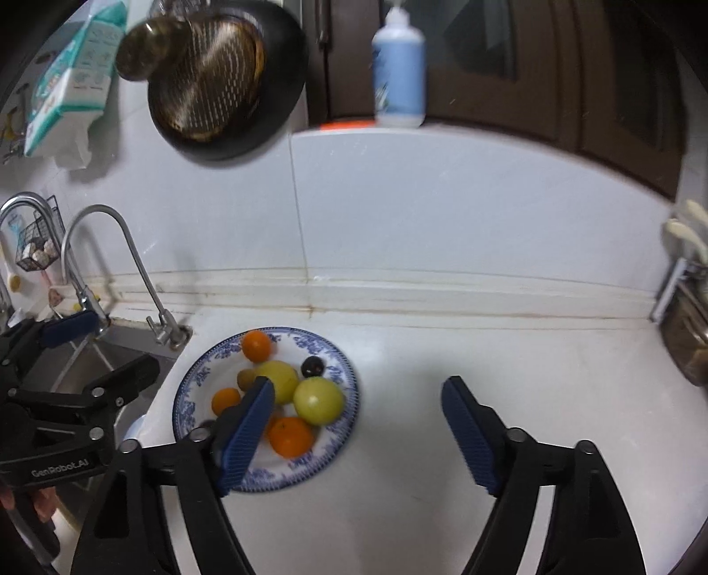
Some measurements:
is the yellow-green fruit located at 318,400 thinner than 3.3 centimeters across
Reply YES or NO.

NO.

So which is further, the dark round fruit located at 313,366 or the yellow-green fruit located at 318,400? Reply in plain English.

Of the dark round fruit located at 313,366 and the yellow-green fruit located at 318,400, the one with the larger depth is the dark round fruit.

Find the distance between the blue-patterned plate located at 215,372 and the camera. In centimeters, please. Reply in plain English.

The blue-patterned plate located at 215,372 appears at a camera distance of 30.2 centimeters.

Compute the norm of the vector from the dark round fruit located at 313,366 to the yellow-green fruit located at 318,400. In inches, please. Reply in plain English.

Measured point to point, the dark round fruit located at 313,366 and the yellow-green fruit located at 318,400 are 2.5 inches apart.

